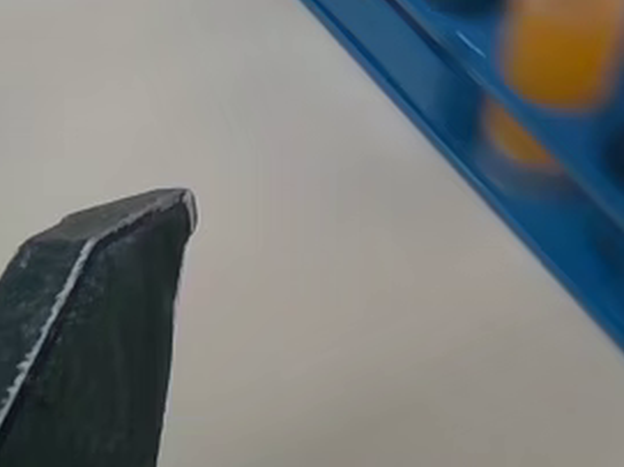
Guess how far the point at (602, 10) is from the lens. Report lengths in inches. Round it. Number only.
7
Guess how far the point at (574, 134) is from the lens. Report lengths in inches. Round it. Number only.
8
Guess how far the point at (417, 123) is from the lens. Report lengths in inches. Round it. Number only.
10
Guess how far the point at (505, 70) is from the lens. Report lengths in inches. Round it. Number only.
8
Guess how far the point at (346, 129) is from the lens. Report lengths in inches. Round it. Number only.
11
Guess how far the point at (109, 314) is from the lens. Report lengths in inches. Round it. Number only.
3
